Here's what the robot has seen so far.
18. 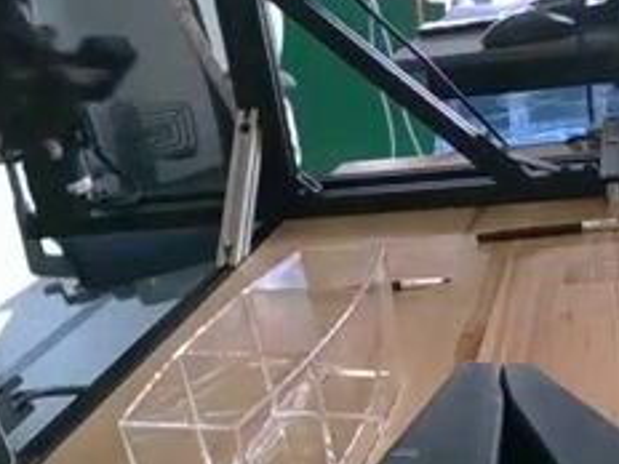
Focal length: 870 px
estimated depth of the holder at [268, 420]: 480 millimetres
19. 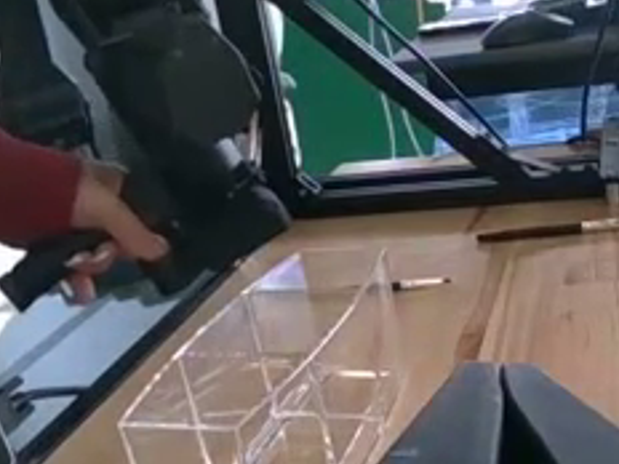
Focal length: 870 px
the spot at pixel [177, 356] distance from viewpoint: 554 millimetres
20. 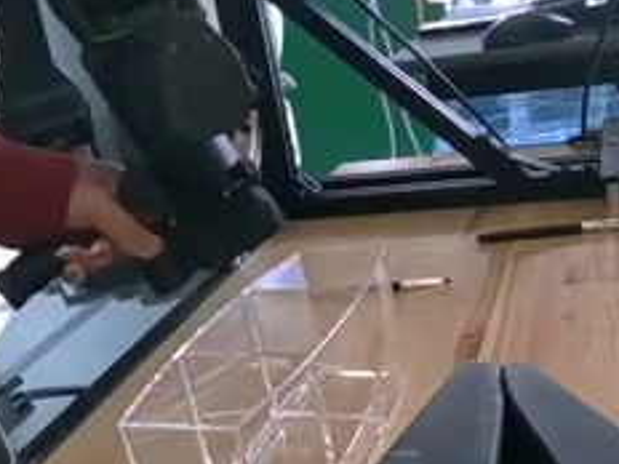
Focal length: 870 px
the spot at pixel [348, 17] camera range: 832 millimetres
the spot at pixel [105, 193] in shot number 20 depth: 505 millimetres
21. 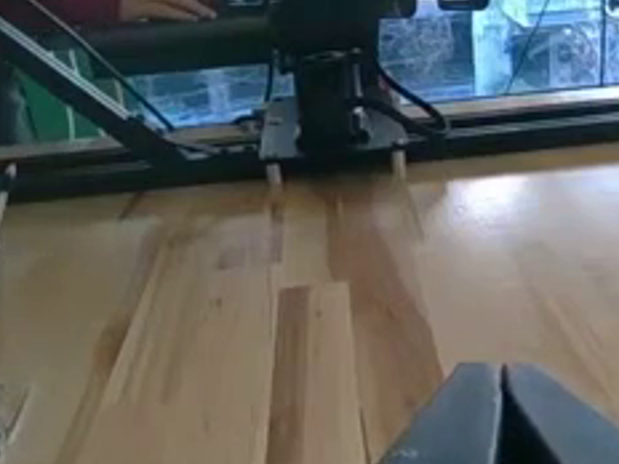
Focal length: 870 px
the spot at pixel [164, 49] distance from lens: 1241 millimetres
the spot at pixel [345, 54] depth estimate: 740 millimetres
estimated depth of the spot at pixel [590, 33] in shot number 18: 1194 millimetres
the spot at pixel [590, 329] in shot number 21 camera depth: 461 millimetres
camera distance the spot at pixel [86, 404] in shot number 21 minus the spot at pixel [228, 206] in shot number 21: -246 millimetres
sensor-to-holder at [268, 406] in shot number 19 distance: 491 millimetres
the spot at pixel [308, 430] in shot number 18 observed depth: 470 millimetres
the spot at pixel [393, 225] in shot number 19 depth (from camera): 767 millimetres
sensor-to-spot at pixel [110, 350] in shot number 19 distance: 619 millimetres
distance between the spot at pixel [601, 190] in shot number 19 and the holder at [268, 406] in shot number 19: 390 millimetres
